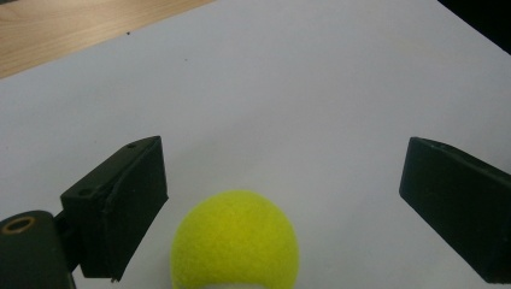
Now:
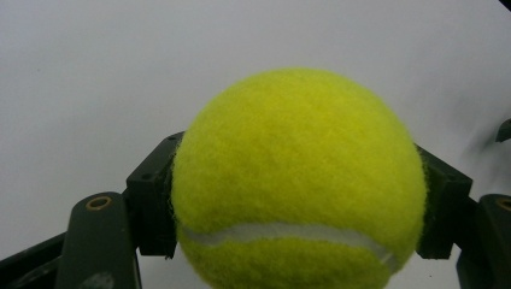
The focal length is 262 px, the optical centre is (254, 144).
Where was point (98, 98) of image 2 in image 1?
hidden
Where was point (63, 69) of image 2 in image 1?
[116, 141]
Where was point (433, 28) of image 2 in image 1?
[465, 96]
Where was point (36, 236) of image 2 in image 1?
out of view
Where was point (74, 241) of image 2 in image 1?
on the gripper
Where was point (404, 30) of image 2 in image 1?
[437, 99]
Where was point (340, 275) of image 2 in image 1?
out of view
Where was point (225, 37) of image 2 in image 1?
[267, 109]
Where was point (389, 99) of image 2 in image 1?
hidden
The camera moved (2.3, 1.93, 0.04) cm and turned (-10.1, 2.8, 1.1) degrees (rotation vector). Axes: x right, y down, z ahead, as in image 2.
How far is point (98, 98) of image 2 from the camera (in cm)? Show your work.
Same point in image 1: hidden, so can't triangulate
Depth by eye ≈ 17.8 cm
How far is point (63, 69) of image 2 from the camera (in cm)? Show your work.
Same point in image 1: (116, 141)
Lens distortion: small
With the camera's turn undone = (116, 141) rotated by (10.1, -2.8, -1.1) degrees = (96, 96)
Parallax in x = 96 - 63 = 33 px
Pixels from centre = 96 - 254 = -158 px
Depth = (focal length · move right - pixels from centre · move ahead) / parallax = (262 · 2.3 - (-158) · 0.04) / 33 = (602.6 - (-6.32)) / 33 = 608.92 / 33 = 18.5 cm
